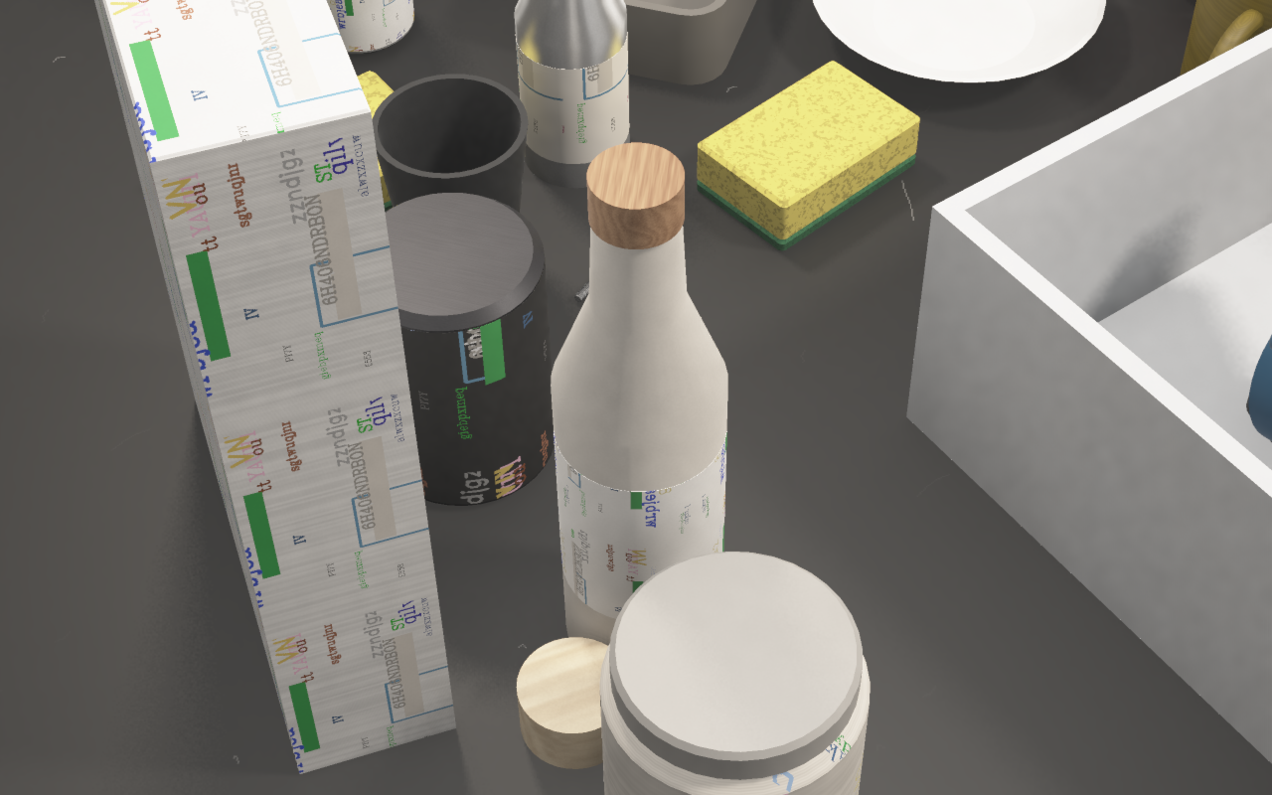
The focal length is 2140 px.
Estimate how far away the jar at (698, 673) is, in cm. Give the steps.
True span ≈ 8.8 cm
Edges: (601, 673), (868, 673)
Apparent span = 868 - 601 = 267 px
Distance = focal length * true span / apparent span = 2140 * 8.8 / 267 = 70.5 cm
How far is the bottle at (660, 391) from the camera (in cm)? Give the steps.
True span ≈ 5.9 cm
Edges: (552, 398), (728, 387)
Apparent span = sqrt((728 - 552)^2 + (398 - 387)^2) = 176 px
Distance = focal length * true span / apparent span = 2140 * 5.9 / 176 = 71.7 cm
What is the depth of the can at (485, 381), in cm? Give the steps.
True span ≈ 12.4 cm
Edges: (459, 193), (501, 497)
Apparent span = sqrt((501 - 459)^2 + (497 - 193)^2) = 307 px
Distance = focal length * true span / apparent span = 2140 * 12.4 / 307 = 86.4 cm
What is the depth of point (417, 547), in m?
0.709
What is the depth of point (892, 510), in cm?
86.0
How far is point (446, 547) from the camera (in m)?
0.851
